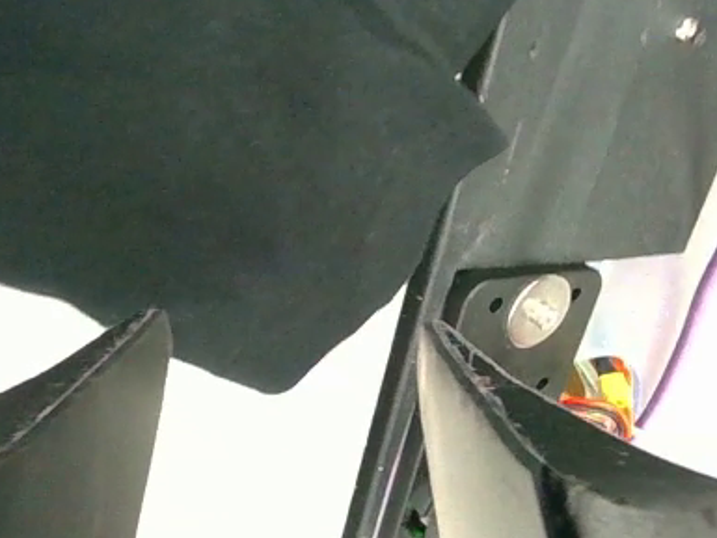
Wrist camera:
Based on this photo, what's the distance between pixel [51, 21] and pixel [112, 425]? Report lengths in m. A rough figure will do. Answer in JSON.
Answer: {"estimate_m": 0.09}
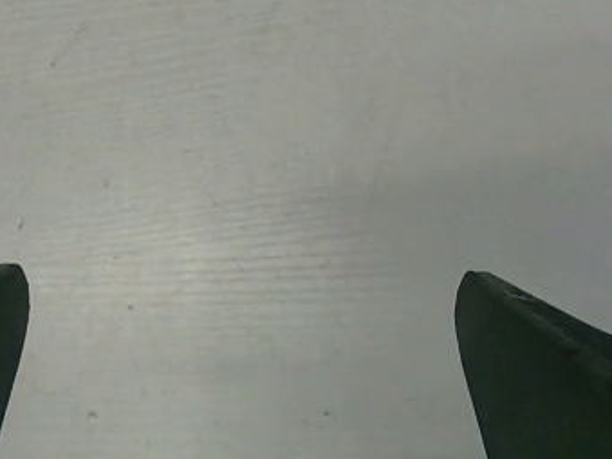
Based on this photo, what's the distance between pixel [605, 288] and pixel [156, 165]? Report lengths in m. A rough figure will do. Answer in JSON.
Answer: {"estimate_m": 0.17}
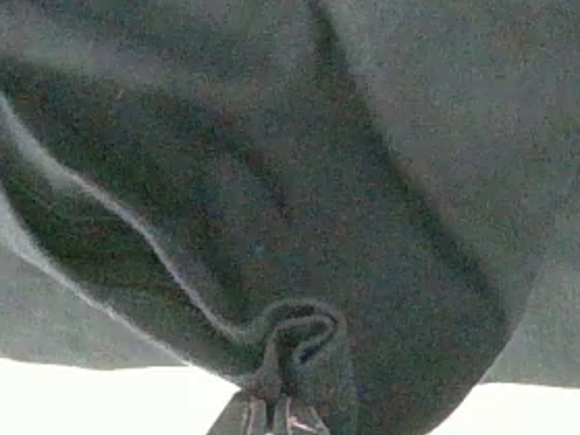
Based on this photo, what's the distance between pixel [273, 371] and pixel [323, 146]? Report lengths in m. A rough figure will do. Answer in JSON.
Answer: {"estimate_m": 0.07}
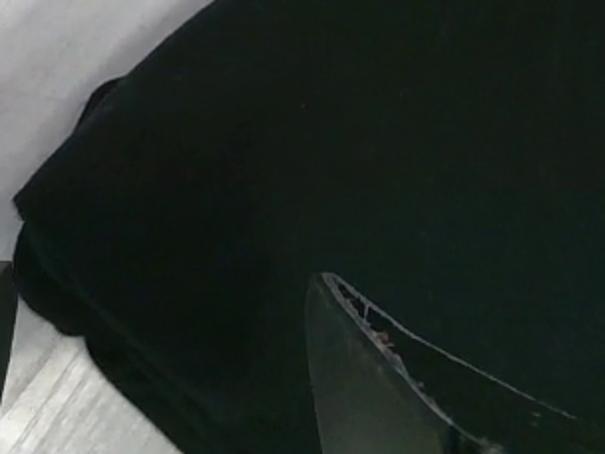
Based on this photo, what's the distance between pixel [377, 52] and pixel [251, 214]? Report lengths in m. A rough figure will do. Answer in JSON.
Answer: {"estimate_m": 0.06}
